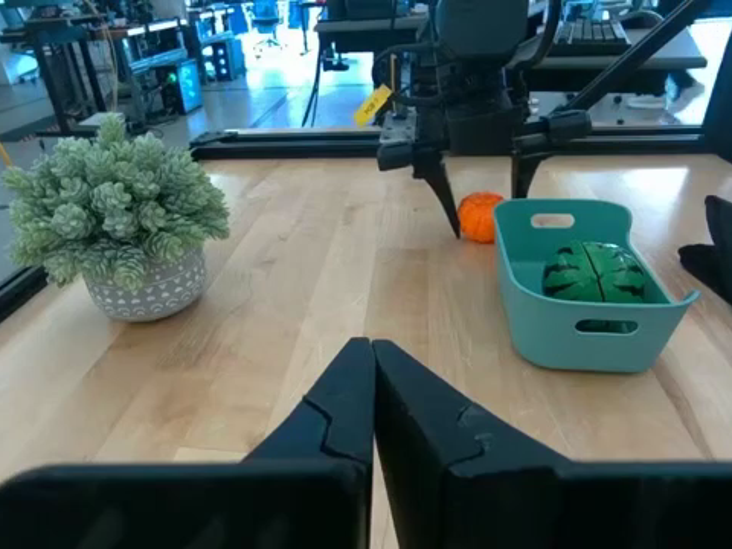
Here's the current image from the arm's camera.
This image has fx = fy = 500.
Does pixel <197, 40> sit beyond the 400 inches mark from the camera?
Nope
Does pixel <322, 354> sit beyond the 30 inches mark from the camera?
Nope
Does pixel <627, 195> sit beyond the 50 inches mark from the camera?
Nope
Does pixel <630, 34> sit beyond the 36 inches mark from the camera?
Yep
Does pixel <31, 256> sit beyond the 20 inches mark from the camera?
Nope
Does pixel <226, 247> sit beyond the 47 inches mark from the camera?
Nope
